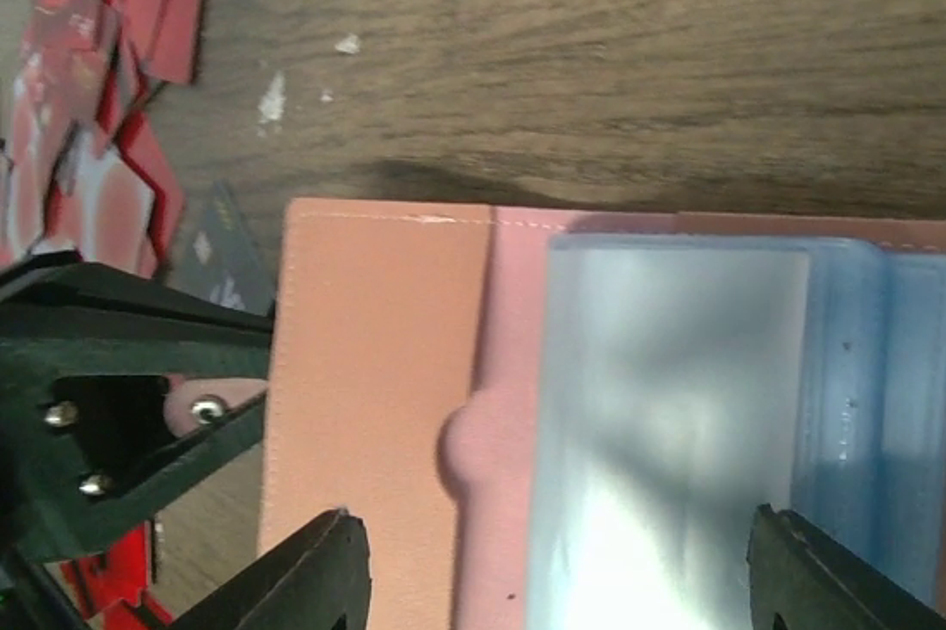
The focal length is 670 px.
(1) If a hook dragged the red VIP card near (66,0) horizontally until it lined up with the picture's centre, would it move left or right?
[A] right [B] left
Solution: A
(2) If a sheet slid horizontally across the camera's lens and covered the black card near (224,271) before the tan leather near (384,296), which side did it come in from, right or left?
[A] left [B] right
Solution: A
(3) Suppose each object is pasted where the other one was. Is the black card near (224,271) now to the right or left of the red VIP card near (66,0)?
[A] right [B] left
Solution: B
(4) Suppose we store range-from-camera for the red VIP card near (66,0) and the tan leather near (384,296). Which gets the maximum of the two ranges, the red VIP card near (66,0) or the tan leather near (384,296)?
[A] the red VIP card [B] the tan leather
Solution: A
